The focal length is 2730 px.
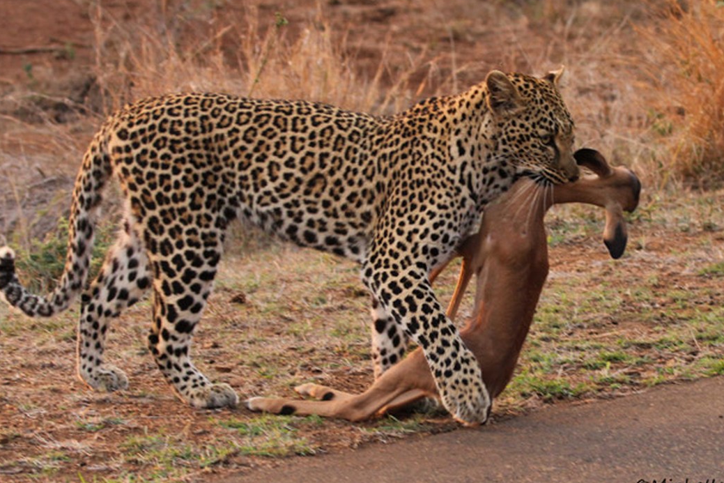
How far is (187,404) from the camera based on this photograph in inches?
488

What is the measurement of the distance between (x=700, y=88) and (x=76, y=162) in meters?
4.98

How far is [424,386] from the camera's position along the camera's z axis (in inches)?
450

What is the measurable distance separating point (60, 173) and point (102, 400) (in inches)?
346

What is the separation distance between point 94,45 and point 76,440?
690 inches

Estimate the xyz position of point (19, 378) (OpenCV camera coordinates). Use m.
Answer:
(-1.67, 0.67, 13.28)

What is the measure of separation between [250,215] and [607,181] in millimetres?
1964

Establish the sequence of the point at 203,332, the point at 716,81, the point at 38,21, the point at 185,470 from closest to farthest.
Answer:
the point at 185,470
the point at 203,332
the point at 716,81
the point at 38,21

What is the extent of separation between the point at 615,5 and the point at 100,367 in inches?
803

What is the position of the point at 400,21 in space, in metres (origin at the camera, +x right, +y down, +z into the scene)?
(0.47, -2.70, 33.57)

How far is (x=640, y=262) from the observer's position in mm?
16513

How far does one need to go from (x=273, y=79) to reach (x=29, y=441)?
9236 millimetres

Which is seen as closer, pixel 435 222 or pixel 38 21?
pixel 435 222

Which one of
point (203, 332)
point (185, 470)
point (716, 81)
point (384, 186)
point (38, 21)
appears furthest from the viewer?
point (38, 21)

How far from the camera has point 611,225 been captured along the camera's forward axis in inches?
450

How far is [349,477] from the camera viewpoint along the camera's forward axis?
1031 centimetres

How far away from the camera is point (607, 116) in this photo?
22749 millimetres

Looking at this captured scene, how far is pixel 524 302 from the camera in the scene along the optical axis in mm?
11600

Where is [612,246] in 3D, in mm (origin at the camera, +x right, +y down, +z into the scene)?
(1047, 20, 11381)

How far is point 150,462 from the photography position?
10695 millimetres

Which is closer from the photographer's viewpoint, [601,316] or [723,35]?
[601,316]

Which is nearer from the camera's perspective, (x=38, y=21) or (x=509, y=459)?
(x=509, y=459)

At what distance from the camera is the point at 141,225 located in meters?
12.5
